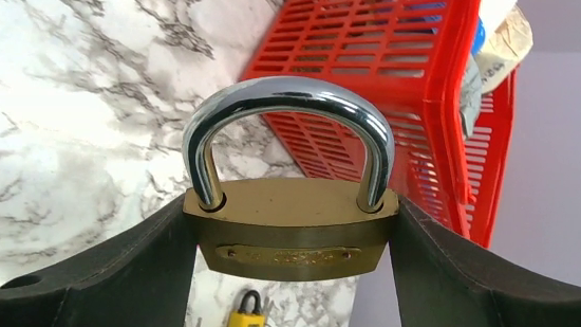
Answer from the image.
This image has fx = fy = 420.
1. The brass padlock near (270, 228) less wide than 3 centimeters? Answer yes or no.
no
